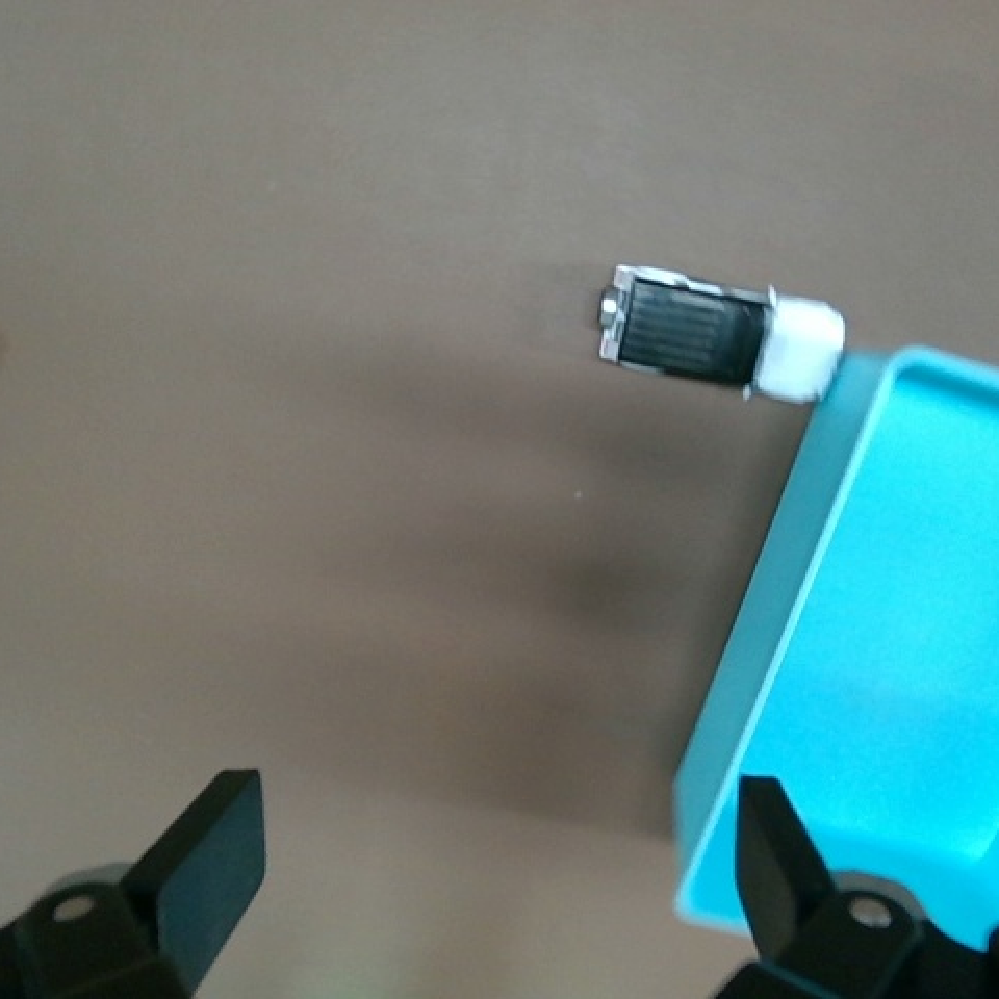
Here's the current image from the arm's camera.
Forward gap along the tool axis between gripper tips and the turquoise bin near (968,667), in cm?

32.5

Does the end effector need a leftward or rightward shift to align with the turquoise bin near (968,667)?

right

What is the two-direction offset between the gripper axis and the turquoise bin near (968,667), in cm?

right 26.8; down 8.1

